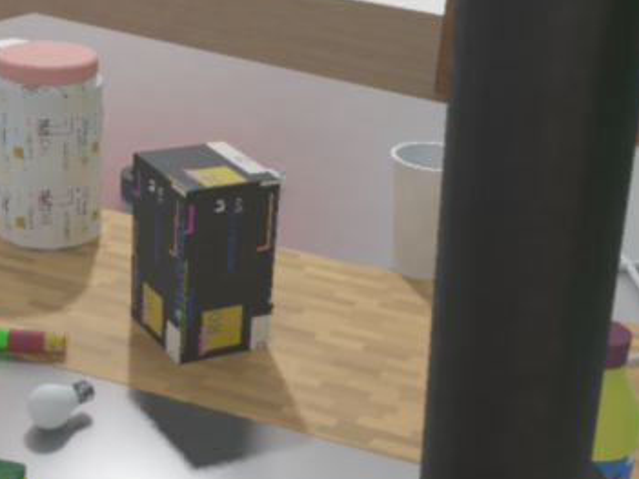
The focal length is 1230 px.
As far as I can tell, the box near x=202, y=250 is 772 mm from the camera.
A string stretched from the box near x=202, y=250 to pixel x=115, y=203 would measure 301 mm.
Pixel x=115, y=203 is at a depth of 1053 mm.
